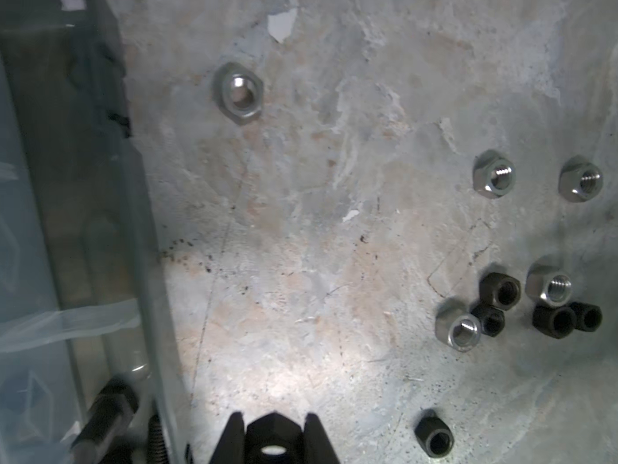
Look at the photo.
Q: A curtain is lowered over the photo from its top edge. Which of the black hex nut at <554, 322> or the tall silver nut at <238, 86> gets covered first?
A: The tall silver nut
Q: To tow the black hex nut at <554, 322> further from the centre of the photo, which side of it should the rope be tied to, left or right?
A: Right
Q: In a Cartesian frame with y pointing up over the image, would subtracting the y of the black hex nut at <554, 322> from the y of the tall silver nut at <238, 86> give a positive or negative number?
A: Positive
